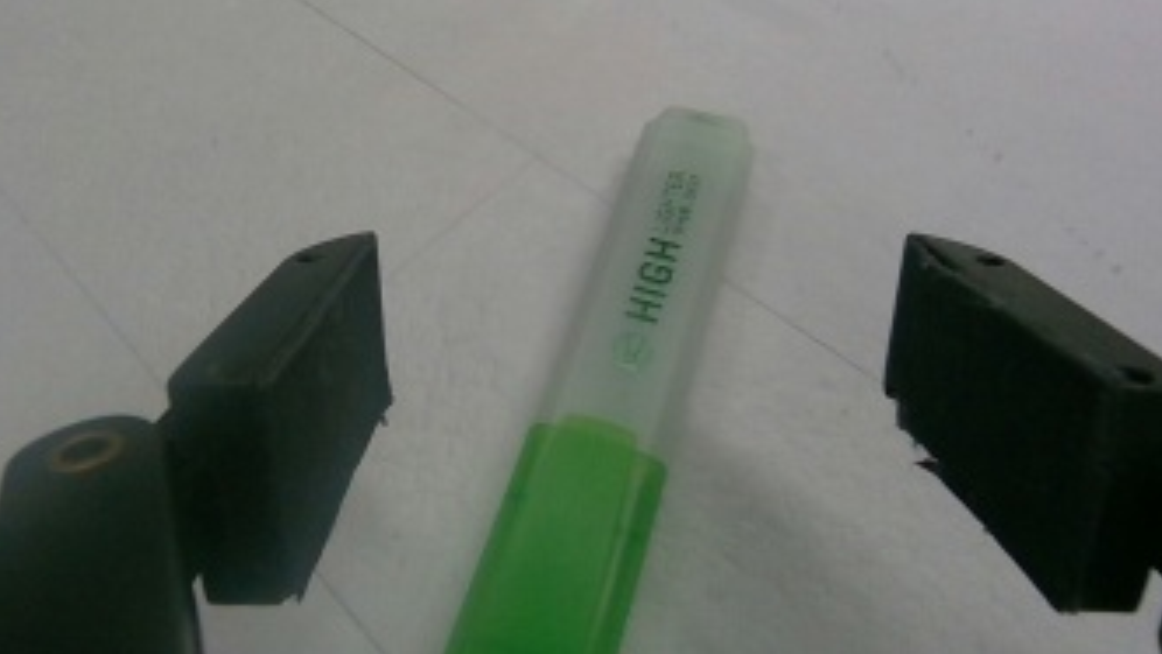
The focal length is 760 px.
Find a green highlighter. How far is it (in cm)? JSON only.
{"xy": [638, 400], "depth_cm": 13.1}
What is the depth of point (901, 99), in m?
0.194
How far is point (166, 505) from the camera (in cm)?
5.8
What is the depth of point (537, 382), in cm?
14.9
